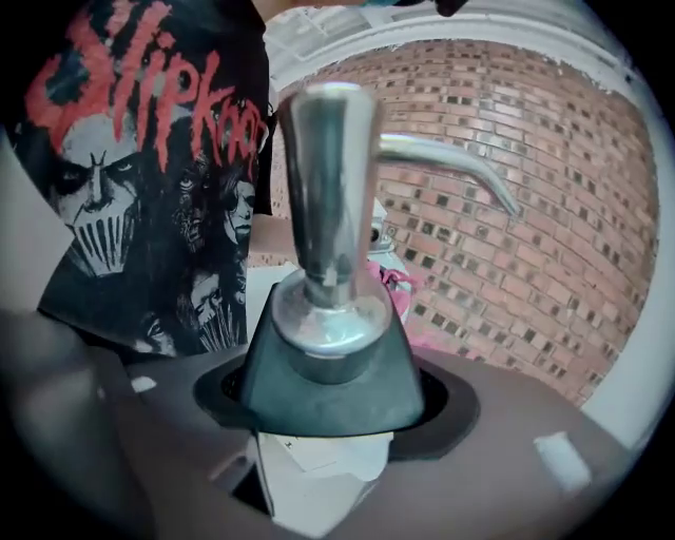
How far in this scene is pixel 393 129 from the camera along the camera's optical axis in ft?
1.907

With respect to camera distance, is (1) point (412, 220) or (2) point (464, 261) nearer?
(2) point (464, 261)

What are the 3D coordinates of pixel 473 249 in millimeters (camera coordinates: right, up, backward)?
(484, 56, -458)

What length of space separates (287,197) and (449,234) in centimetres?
104.4

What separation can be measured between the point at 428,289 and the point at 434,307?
2.94 inches

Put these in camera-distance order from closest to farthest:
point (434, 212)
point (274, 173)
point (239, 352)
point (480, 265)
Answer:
1. point (239, 352)
2. point (480, 265)
3. point (434, 212)
4. point (274, 173)

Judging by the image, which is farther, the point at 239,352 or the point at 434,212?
the point at 434,212

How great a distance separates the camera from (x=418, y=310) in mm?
595

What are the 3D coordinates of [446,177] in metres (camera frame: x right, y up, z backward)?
(0.421, 0.333, -0.487)

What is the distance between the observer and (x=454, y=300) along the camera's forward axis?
507mm

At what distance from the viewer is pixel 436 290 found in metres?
0.550

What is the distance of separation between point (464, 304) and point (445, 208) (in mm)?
362

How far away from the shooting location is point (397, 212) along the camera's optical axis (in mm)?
625

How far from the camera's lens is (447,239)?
0.513 m

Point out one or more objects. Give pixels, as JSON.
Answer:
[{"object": "soap dispenser", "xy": [327, 364]}, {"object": "steel pump", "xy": [329, 179]}, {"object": "cloth", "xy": [400, 282]}]

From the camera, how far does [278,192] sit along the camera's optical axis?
1.157 metres

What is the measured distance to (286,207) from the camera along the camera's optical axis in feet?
3.614

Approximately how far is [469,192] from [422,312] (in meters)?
0.494
